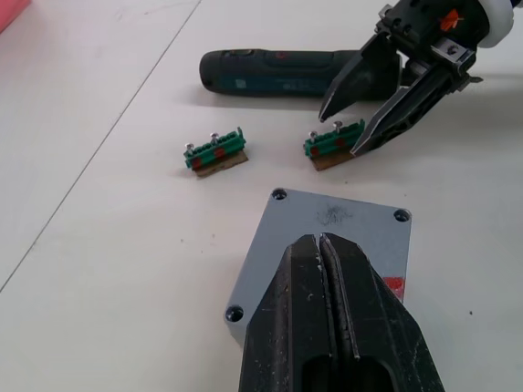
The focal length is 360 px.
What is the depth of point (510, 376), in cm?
18.1
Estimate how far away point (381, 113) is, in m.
0.247
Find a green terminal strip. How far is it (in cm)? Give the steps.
Position in the image: (226, 145)
Edge pixels: (185, 160), (242, 136)
Span in the image = sqrt((242 - 185)^2 + (160 - 136)^2) = 62 px
Real span: about 4.7 cm
Distance = focal length * real span / span in the image = 360 * 4.7 / 62 = 27.3 cm
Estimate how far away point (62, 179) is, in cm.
29.8
